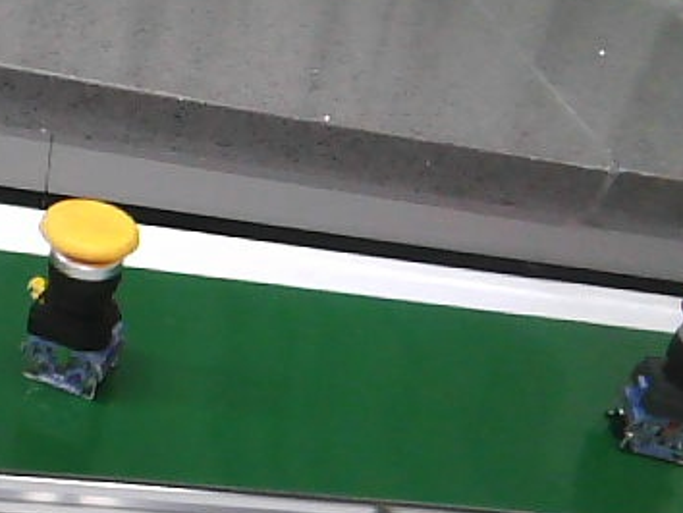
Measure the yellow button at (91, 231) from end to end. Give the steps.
True span ≈ 3.5 cm
Edge pixels: (45, 216), (135, 246)
Span in the image = sqrt((135 - 45)^2 + (246 - 216)^2) = 95 px
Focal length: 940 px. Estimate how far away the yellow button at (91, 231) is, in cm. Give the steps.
Distance from the camera = focal length * true span / span in the image = 940 * 3.5 / 95 = 34.6 cm
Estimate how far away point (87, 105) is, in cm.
58.7
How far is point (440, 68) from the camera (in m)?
0.729
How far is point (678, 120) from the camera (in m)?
0.747
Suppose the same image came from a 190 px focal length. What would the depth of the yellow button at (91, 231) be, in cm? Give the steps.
Distance from the camera = focal length * true span / span in the image = 190 * 3.5 / 95 = 7.0 cm
